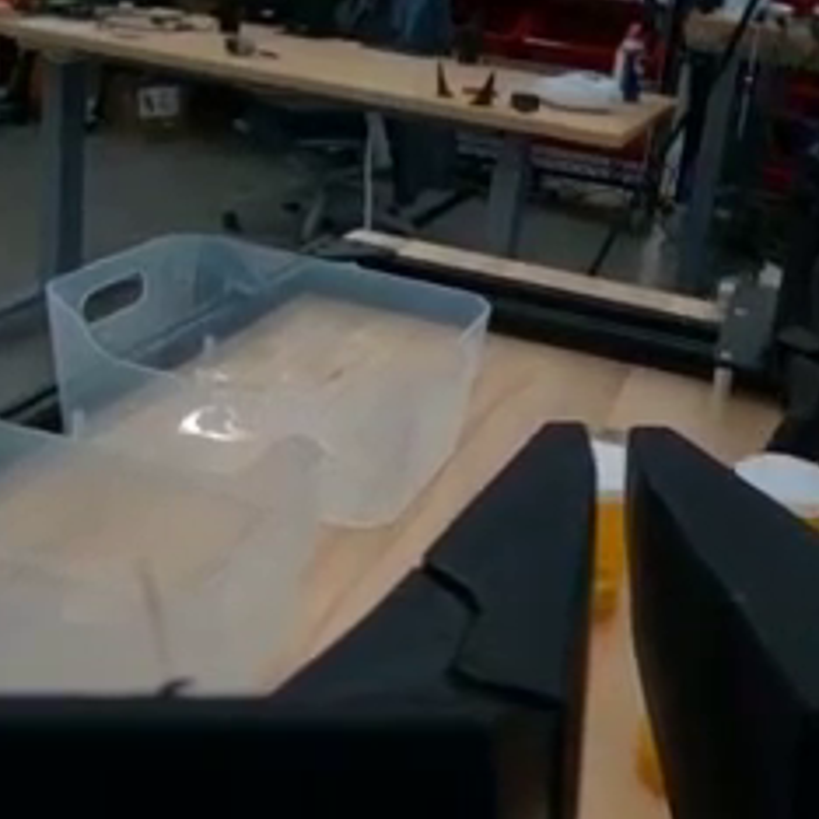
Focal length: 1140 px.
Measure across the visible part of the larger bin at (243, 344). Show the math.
Physical size ≈ 21.3 cm
Edge pixels: (49, 323), (461, 423)
Apparent size = √((461 - 49)² + (423 - 323)²) = 424 px
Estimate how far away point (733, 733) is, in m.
0.07
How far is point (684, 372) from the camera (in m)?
0.78
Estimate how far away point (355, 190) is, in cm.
372.6
